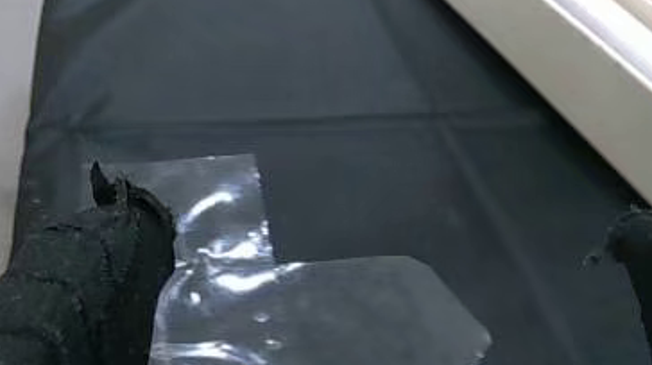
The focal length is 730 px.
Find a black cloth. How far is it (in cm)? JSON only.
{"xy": [226, 15], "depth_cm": 32.7}
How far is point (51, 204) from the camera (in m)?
0.23
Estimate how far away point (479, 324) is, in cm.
21.1
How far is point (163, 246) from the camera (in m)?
0.10
